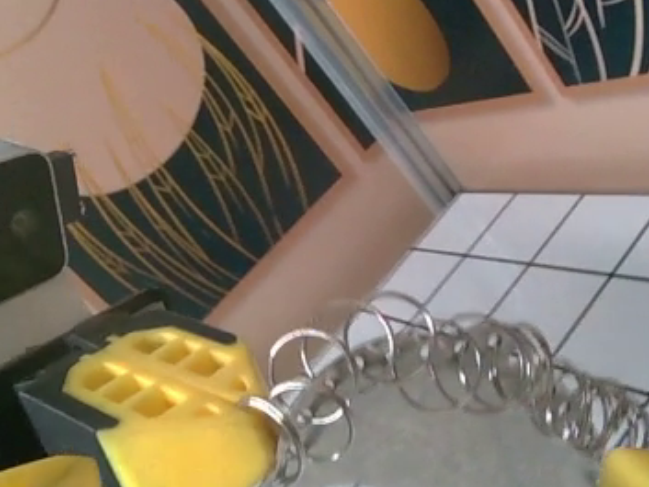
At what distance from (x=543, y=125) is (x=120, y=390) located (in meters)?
0.64

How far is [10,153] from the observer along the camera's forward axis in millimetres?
206

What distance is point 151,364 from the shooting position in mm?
200

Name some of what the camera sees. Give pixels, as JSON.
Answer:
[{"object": "keyring", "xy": [519, 482]}]

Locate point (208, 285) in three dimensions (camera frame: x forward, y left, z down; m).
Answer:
(0.835, 0.132, 0.048)

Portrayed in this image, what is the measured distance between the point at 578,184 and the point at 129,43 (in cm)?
50.1

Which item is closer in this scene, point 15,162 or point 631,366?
point 15,162

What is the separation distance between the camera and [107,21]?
2.514 feet

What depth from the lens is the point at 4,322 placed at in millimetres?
214

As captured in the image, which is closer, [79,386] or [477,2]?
[79,386]

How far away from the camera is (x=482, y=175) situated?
89.4 cm

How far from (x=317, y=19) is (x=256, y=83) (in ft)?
0.34

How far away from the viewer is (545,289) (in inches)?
26.04

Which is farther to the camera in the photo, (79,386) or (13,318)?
(13,318)

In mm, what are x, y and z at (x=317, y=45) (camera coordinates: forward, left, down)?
(867, 9, -239)

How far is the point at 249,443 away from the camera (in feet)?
0.57

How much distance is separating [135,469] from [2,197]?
86 mm

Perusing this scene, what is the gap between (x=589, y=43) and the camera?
614mm
